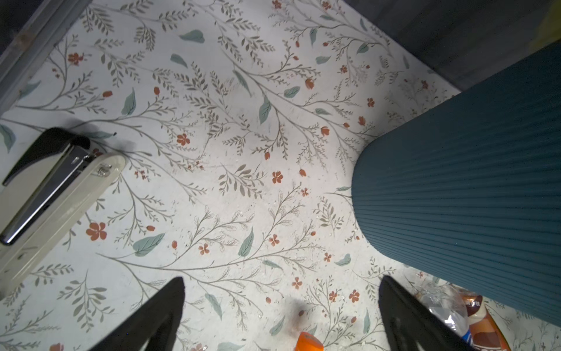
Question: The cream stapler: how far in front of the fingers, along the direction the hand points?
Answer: Measured along the approach axis, the fingertips are short of the cream stapler by 0.106 m.

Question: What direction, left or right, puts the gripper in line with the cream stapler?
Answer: To reach the cream stapler, the hand has to go left.

